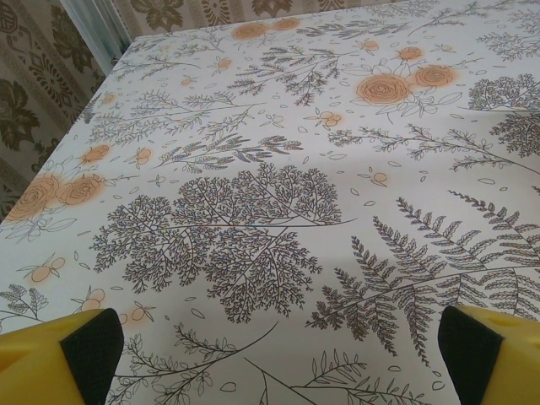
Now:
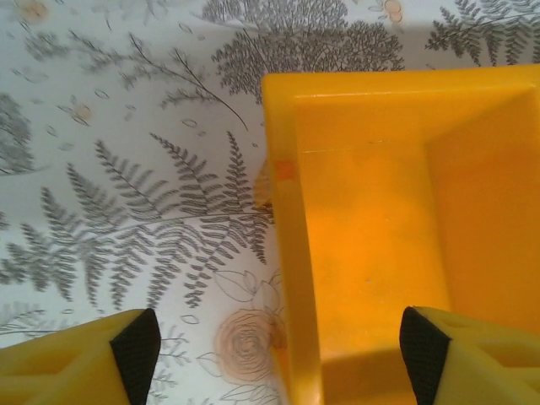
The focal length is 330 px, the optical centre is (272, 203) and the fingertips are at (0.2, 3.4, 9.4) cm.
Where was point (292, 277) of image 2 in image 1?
out of view
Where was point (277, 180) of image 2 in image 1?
out of view
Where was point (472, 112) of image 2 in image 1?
out of view
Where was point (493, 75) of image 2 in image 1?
out of view
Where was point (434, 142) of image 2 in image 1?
out of view
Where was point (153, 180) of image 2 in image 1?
[464, 230]
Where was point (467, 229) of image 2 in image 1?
out of view
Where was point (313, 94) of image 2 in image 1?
out of view
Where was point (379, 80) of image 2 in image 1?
out of view
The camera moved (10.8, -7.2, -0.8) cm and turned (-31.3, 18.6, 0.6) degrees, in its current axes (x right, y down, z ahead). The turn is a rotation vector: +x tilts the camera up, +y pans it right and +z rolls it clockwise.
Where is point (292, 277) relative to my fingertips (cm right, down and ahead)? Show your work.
In image 1: out of view, so can't triangulate
Depth ≈ 11.5 cm
Right of the camera = (x − centre x) × depth / focal length = (292 − 272) × 11.5 / 330 = 0.7 cm
Down from the camera = (y − centre y) × depth / focal length = (277 − 203) × 11.5 / 330 = 2.6 cm
From the fingertips = (right, down, depth) − fingertips = (0.7, 2.6, 11.5) − (0.2, 3.4, 9.4) = (0.5, -0.8, 2.1) cm
Between the fingers? no
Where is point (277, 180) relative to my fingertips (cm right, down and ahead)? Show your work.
In image 1: out of view, so can't triangulate
Depth ≈ 11.7 cm
Right of the camera = (x − centre x) × depth / focal length = (277 − 272) × 11.7 / 330 = 0.2 cm
Down from the camera = (y − centre y) × depth / focal length = (180 − 203) × 11.7 / 330 = -0.8 cm
From the fingertips = (right, down, depth) − fingertips = (0.2, -0.8, 11.7) − (0.2, 3.4, 9.4) = (0.0, -4.2, 2.3) cm
Between the fingers? no
